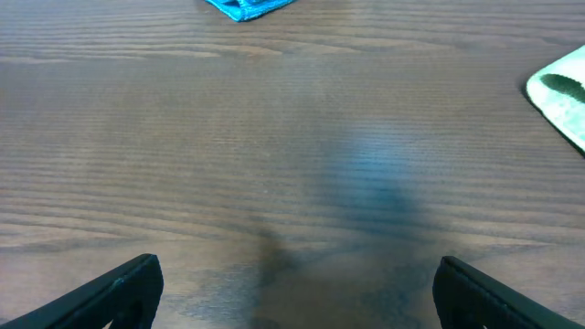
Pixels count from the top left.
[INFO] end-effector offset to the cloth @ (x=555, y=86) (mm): right 201, up 27 and forward 159
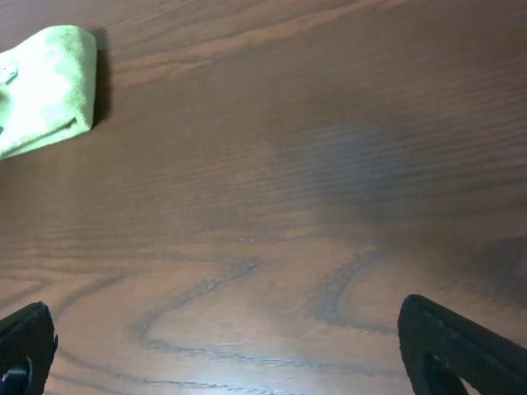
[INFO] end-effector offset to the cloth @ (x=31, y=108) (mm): left 182, up 6 and forward 274
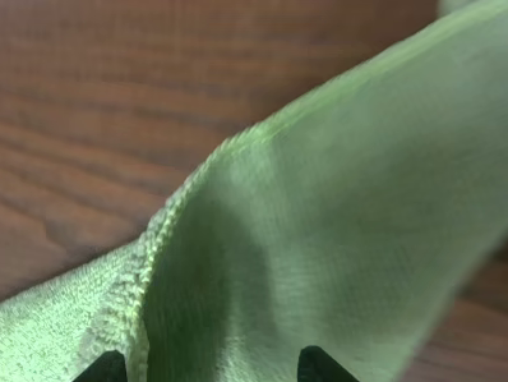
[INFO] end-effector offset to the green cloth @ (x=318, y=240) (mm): right 37, up 11 and forward 50
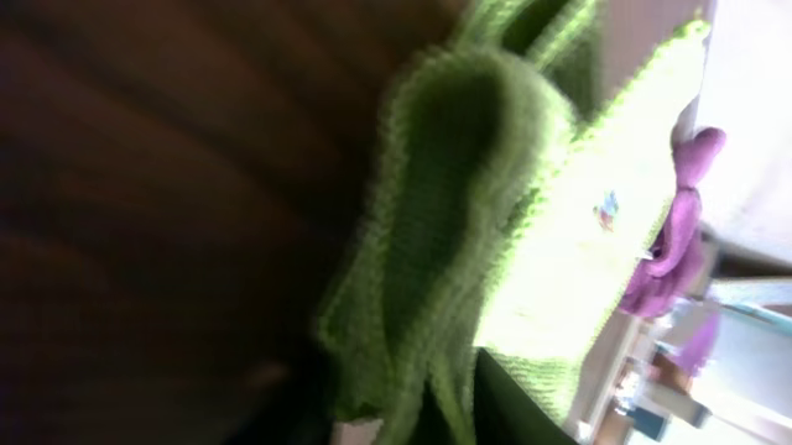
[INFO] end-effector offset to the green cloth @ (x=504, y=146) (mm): right 19, up 53 and back 2
